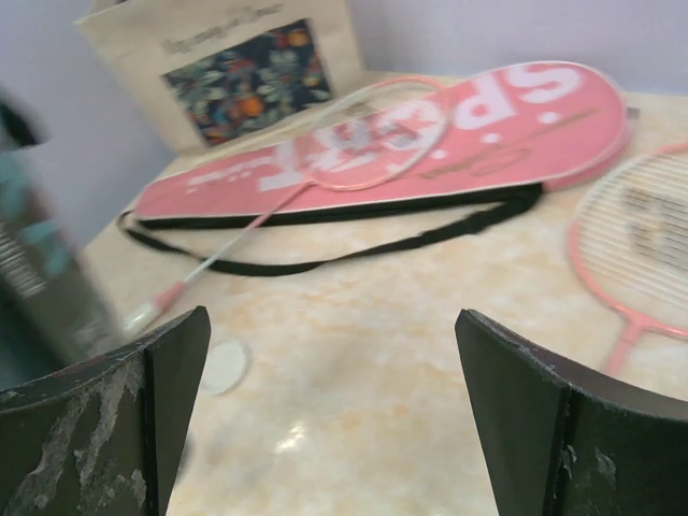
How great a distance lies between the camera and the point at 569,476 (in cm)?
7.8

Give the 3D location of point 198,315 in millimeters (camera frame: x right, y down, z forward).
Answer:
(-47, 18, 137)

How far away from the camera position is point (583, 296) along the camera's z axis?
0.395 metres

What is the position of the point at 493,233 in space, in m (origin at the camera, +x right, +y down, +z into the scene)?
(0.166, -0.031, 0.467)

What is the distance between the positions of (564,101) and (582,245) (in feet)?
0.697

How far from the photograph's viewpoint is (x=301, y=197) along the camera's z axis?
22.73 inches

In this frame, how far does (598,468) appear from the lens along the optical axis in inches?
2.73

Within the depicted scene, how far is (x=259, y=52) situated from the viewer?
0.612m

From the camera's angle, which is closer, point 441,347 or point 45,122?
point 441,347

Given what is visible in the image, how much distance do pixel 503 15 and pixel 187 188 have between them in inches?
20.54

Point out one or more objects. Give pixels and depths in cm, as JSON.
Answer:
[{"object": "tote bag", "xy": [214, 54], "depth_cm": 60.1}]

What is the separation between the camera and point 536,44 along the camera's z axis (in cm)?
57.1

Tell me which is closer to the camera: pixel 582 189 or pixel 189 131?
pixel 582 189

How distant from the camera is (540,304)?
0.404 meters

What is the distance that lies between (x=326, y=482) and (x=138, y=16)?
0.600 meters

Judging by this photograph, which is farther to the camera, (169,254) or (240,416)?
(169,254)

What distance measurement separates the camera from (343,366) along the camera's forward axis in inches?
16.79

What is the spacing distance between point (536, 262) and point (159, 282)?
479 millimetres
